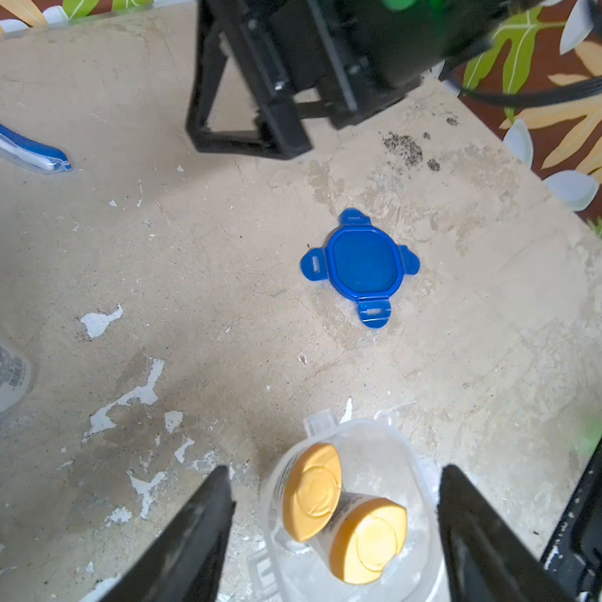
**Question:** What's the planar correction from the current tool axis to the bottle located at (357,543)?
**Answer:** 10 millimetres right, 80 millimetres down

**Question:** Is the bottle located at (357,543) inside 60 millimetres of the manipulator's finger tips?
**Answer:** nope

